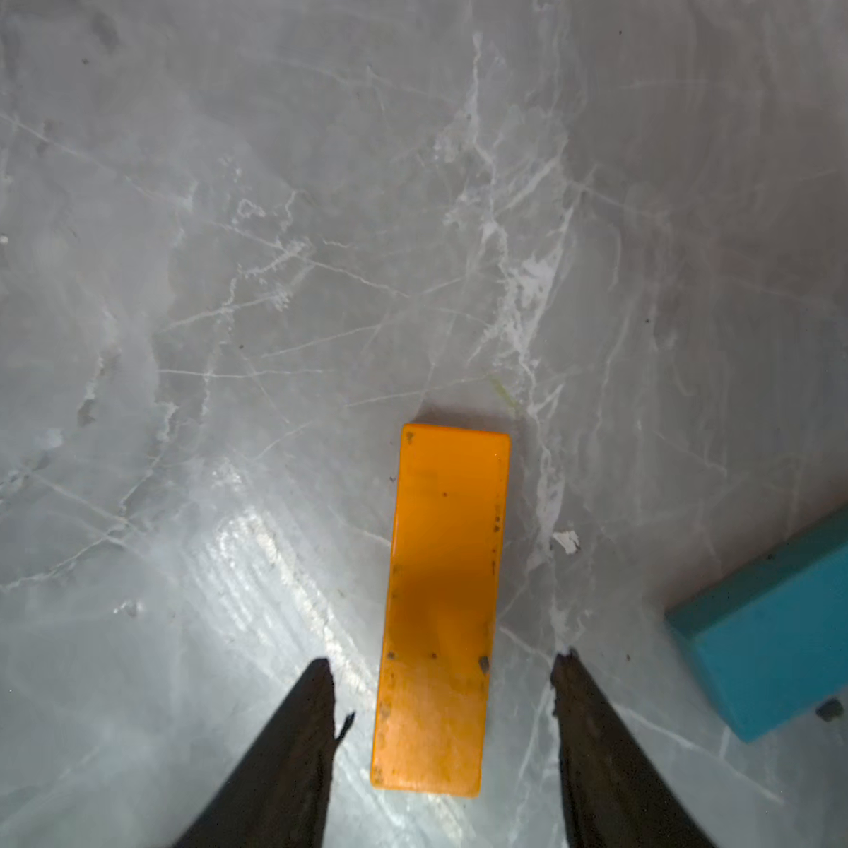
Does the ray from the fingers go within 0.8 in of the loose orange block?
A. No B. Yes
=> B
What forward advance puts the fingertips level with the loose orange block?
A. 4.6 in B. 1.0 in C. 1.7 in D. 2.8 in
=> B
